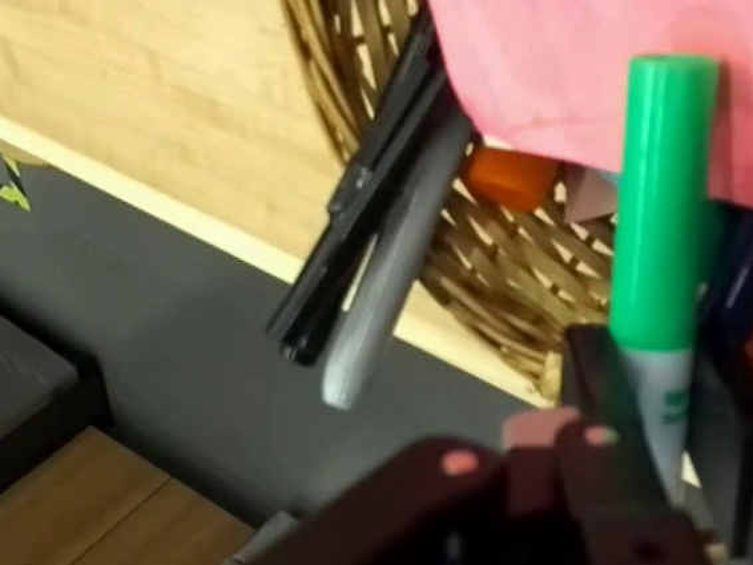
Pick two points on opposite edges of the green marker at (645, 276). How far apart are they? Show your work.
True size: about 1.4 cm
Opposite edges: (612, 274), (707, 281)
Apparent size = sqrt((707 - 612)^2 + (281 - 274)^2) = 95 px
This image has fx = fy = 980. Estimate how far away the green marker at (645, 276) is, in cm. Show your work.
Depth = focal length * true size / apparent size = 980 * 1.4 / 95 = 14.4 cm
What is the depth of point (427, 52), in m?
0.20
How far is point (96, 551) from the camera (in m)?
2.52
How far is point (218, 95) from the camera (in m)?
0.41
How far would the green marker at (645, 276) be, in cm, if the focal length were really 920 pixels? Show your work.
Depth = focal length * true size / apparent size = 920 * 1.4 / 95 = 13.6 cm
